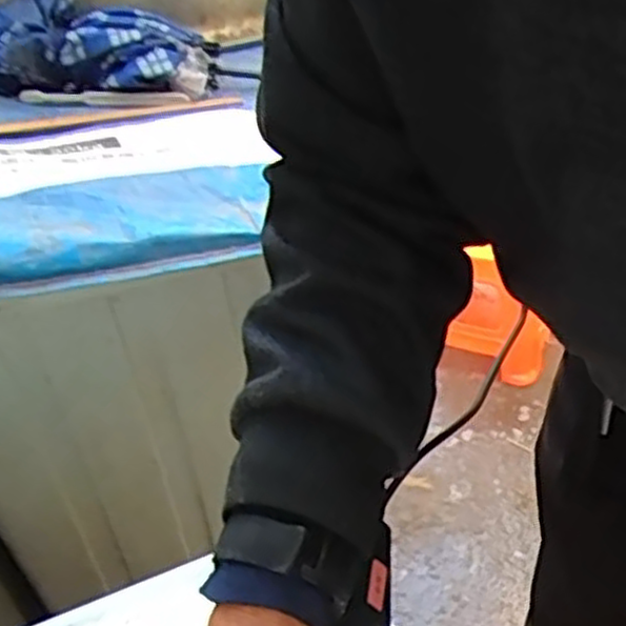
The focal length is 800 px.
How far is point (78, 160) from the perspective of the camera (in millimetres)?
719

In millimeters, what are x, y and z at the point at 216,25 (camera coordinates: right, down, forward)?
(-115, -343, 1006)

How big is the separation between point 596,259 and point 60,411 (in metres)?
0.69

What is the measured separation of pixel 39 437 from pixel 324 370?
1.905 feet

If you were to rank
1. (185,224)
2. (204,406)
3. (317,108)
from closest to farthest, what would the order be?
1. (317,108)
2. (185,224)
3. (204,406)

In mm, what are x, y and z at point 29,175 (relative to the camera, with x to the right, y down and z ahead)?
(-232, -111, 686)

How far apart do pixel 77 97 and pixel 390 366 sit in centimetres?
60.6

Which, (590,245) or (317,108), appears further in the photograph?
(317,108)

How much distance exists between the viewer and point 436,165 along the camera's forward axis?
1.147 ft

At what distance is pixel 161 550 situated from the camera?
3.206 feet

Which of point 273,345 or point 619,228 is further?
point 273,345

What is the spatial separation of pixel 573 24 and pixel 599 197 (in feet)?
0.20

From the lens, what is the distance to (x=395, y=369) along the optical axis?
392 millimetres

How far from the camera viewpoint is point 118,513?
0.94 m

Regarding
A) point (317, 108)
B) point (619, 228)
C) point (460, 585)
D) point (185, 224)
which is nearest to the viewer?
point (619, 228)

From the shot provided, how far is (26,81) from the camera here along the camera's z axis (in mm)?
873

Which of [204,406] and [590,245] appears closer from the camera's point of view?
[590,245]

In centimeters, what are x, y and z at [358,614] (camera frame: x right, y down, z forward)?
(2.2, 14.8, 38.1)

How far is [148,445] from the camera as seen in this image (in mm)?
910

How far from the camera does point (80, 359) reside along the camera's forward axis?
0.82 meters

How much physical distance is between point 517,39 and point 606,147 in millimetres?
45

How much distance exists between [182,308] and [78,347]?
11.4 cm

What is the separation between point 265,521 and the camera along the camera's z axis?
1.149 feet
